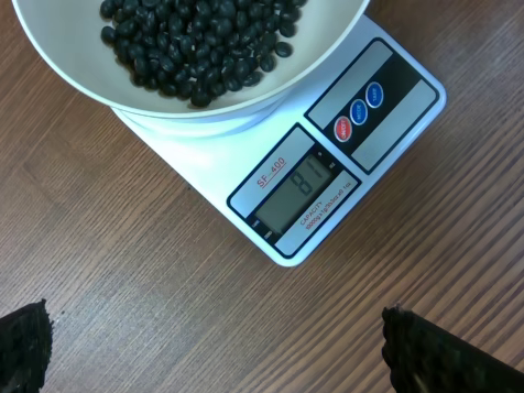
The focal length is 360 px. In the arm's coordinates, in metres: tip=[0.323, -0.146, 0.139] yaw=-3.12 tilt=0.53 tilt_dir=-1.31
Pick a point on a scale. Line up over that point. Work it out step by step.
Scale: pixel (284, 174)
Where the gripper would land: (253, 262)
Error right in the picture ≈ 0.020 m
Error up in the picture ≈ 0.058 m
Picture right, in the arm's axes = (cos(yaw), sin(yaw)) = (cos(-3.12), sin(-3.12)) = (-1.000, -0.022)
Picture up, in the arm's axes = (-sin(yaw), cos(yaw)) = (0.022, -1.000)
Move = error right · picture right + error up · picture up = 0.020 · (-1.000, -0.022) + 0.058 · (0.022, -1.000) = (-0.019, -0.058) m
New position = tip + move = (0.323, -0.146) + (-0.019, -0.058) = (0.304, -0.204) m
Length of the move = √((-0.019)² + (-0.058)²) = 0.061 m
Lined up before moving (within 0.02 m)? 0.061 ≥ 0.02, so no
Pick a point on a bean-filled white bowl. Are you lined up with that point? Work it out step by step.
Bean-filled white bowl: pixel (62, 22)
Where the gripper would land: (253, 262)
Error right in the picture ≈ -0.096 m
Error up in the picture ≈ 0.130 m
Picture right, in the arm's axes = (cos(yaw), sin(yaw)) = (cos(-3.12), sin(-3.12)) = (-1.000, -0.022)
Picture up, in the arm's axes = (-sin(yaw), cos(yaw)) = (0.022, -1.000)
Move = error right · picture right + error up · picture up = -0.096 · (-1.000, -0.022) + 0.130 · (0.022, -1.000) = (0.099, -0.128) m
New position = tip + move = (0.323, -0.146) + (0.099, -0.128) = (0.422, -0.274) m
Length of the move = √(0.099² + (-0.128)²) = 0.162 m
Lined up (within 0.02 m)? 0.162 ≥ 0.02, so no
